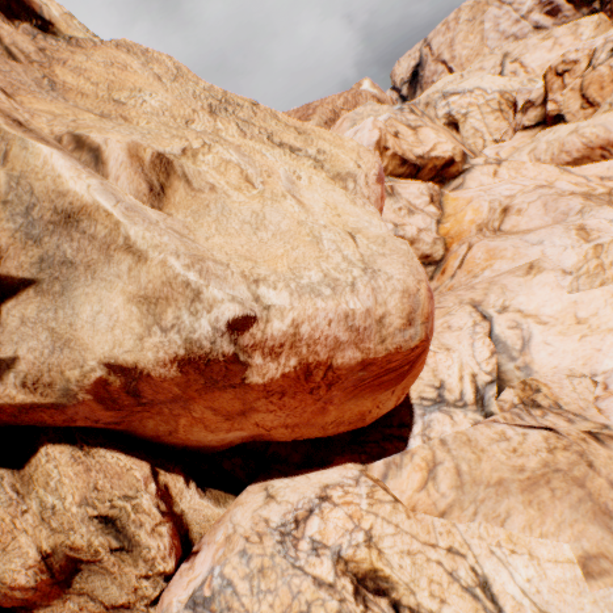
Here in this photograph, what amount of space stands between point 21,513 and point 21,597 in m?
1.81

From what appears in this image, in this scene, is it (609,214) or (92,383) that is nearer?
(92,383)

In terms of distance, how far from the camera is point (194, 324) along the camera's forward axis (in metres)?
4.97

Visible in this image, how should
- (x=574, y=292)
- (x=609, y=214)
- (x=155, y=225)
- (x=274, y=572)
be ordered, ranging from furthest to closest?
(x=609, y=214) > (x=574, y=292) > (x=274, y=572) > (x=155, y=225)

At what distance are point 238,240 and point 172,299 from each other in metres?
1.81

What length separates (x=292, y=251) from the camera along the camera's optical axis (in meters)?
6.22

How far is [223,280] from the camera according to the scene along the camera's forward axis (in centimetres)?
509

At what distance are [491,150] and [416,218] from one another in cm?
3104

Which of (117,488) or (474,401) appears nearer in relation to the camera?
(117,488)

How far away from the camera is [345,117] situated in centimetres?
2213

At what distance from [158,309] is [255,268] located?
1.45 m

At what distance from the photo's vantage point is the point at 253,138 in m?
11.0

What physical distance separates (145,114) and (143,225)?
6.01 meters

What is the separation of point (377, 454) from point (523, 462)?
273 centimetres

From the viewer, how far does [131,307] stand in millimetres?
5070

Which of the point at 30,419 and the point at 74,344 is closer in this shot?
the point at 74,344

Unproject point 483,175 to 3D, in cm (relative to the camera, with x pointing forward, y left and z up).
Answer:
(1862, -706, 524)

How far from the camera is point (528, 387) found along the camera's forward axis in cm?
1059

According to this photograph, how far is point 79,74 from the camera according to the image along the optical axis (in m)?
11.4

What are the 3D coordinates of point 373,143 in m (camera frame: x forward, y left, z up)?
(17.51, -2.48, 6.28)

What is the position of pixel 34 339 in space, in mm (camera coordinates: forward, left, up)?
(5670, 3945, -469)

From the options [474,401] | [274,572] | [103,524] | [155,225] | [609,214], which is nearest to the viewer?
[155,225]

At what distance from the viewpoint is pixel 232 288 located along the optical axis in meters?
5.10
